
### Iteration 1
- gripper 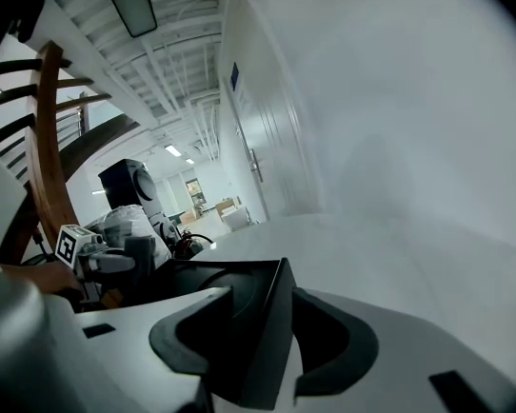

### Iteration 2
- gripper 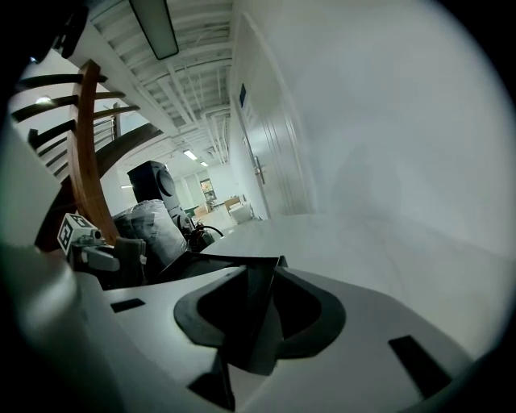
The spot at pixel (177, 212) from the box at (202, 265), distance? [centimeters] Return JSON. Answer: {"answer_cm": 222.9}
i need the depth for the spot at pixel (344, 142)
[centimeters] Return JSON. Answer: {"answer_cm": 32.2}
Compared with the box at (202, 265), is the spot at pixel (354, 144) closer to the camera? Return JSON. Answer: {"answer": false}
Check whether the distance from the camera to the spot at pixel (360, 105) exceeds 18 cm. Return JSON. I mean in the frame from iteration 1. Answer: {"answer": true}
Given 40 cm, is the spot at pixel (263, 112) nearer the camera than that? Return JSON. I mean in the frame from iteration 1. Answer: {"answer": false}
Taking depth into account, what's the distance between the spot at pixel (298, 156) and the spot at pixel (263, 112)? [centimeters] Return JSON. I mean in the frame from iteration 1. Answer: {"answer_cm": 43.3}
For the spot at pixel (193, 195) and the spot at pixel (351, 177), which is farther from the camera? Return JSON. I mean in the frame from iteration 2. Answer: {"answer": "spot at pixel (193, 195)"}
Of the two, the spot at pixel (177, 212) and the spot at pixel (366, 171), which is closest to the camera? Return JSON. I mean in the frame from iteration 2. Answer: {"answer": "spot at pixel (366, 171)"}
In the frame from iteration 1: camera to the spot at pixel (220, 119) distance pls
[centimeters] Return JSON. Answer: {"answer_cm": 266.0}
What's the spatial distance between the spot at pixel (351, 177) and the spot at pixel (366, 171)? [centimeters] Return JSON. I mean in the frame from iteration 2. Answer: {"answer_cm": 6.3}
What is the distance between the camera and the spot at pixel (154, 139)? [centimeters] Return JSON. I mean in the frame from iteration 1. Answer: {"answer_cm": 293.2}
